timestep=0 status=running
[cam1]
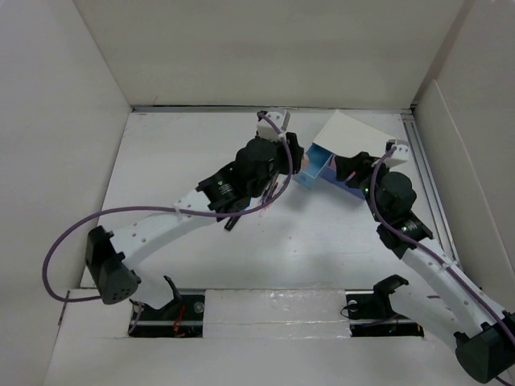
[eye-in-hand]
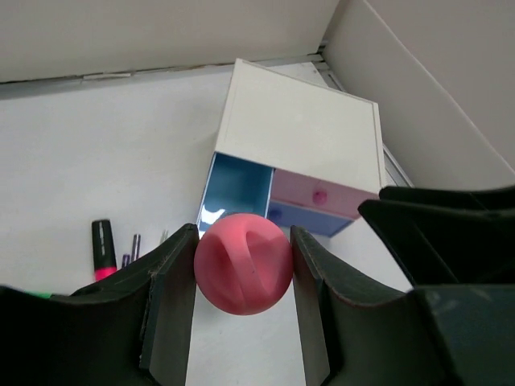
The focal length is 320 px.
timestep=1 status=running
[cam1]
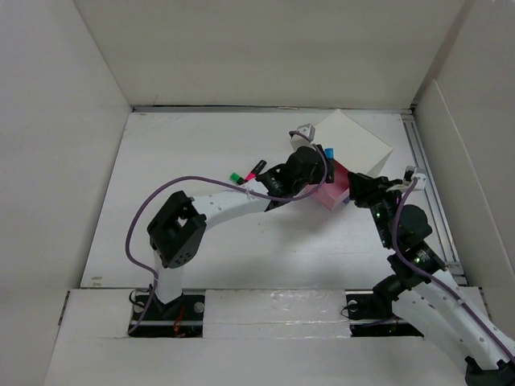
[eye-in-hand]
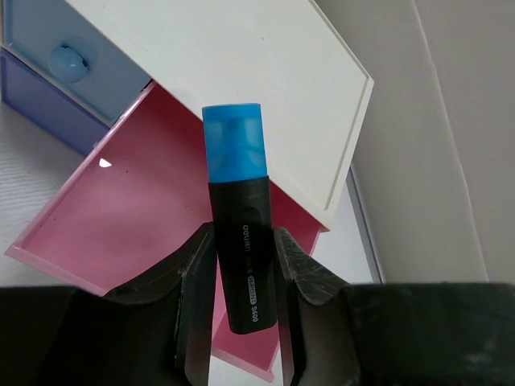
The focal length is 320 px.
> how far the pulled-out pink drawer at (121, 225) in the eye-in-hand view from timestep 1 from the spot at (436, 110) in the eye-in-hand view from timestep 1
45.9 centimetres
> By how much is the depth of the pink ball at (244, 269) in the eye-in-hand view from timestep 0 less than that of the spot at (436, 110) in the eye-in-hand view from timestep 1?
34.4 centimetres
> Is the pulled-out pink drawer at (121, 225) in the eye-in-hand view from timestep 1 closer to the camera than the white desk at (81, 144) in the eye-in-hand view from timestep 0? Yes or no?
yes
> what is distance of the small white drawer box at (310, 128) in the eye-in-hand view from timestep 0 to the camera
42.4 centimetres
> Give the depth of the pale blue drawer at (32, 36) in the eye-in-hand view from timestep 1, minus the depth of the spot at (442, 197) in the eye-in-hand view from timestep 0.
-7.2 centimetres
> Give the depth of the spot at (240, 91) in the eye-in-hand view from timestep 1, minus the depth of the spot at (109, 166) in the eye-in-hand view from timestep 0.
-29.3 centimetres
